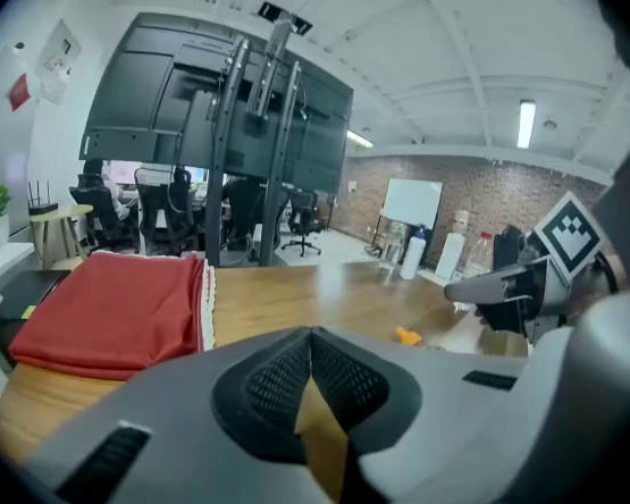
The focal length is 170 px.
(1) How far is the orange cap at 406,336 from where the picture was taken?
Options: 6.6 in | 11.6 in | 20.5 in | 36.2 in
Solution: 11.6 in
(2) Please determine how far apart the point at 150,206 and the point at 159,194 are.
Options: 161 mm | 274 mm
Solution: 161 mm
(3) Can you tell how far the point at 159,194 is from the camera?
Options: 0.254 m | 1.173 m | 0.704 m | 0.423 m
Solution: 1.173 m
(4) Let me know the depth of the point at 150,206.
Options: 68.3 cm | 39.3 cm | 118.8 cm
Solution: 118.8 cm
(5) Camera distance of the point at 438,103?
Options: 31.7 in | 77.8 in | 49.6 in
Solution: 77.8 in
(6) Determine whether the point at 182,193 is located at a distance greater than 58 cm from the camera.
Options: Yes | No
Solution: Yes
